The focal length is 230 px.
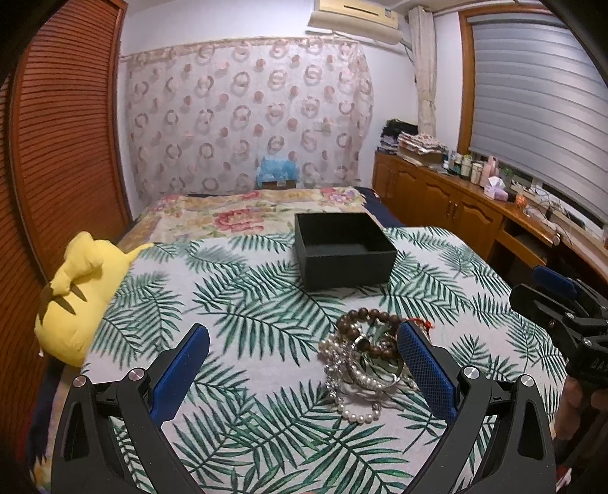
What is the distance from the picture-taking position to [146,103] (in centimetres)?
138.1

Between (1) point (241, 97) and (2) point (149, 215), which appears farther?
(1) point (241, 97)

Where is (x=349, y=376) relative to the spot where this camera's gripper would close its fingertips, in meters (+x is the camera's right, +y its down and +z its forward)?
(0.045, 0.082, 0.077)

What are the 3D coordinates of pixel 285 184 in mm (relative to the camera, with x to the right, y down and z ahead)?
(-159, -635, 1922)

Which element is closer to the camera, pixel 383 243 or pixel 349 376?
pixel 349 376

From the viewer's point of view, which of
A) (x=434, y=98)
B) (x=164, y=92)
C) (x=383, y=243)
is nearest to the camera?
(x=383, y=243)

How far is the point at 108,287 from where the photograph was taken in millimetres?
465

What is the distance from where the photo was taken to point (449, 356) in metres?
0.074

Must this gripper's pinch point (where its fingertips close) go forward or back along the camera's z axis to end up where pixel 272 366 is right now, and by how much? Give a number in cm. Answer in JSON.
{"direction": "forward", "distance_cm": 8.9}

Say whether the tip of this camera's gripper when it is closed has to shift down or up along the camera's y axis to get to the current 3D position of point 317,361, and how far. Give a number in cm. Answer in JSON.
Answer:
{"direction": "down", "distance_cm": 7.2}

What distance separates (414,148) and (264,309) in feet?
5.988

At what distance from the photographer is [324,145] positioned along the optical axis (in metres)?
2.009

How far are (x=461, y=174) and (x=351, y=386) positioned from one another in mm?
1894

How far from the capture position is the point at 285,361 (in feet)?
0.739

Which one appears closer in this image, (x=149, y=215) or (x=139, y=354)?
(x=139, y=354)

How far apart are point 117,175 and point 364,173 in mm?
2154

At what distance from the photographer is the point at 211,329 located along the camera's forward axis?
0.252 metres

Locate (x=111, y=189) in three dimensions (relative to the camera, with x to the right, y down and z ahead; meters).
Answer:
(-1.010, -0.364, 0.881)

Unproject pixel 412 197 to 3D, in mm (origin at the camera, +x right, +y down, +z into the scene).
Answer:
(885, -500, 1723)

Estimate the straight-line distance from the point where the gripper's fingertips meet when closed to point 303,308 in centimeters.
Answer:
16.1

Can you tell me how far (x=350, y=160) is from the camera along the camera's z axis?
2.113m

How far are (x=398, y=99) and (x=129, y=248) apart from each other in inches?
100.33

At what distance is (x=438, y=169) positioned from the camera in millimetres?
1449

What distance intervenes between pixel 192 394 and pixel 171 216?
47.12 inches

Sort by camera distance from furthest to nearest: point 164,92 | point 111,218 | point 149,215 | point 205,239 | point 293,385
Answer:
point 164,92 → point 149,215 → point 111,218 → point 205,239 → point 293,385

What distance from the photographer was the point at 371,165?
2.212m

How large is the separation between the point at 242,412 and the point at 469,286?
38.1 cm
